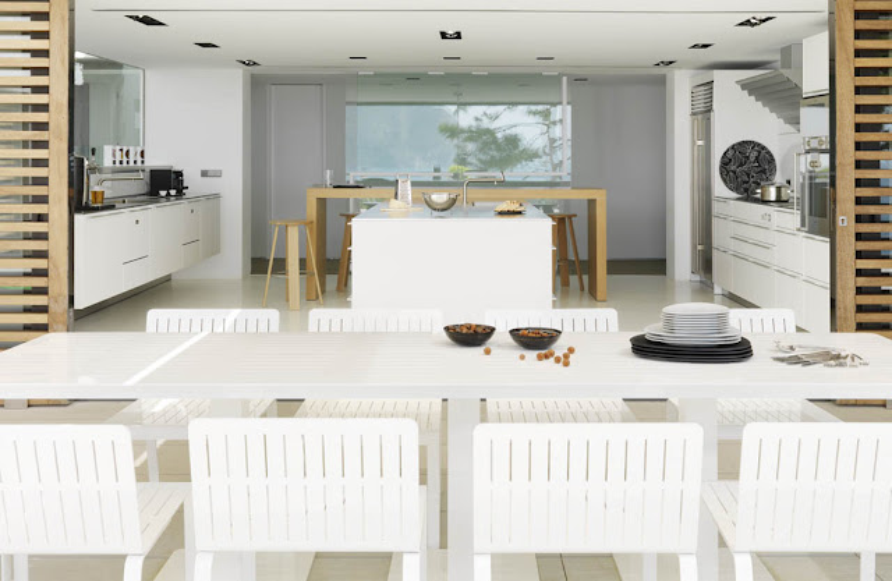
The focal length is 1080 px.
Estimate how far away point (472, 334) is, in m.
3.146
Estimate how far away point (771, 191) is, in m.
8.883
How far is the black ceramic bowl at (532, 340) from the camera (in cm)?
302.1
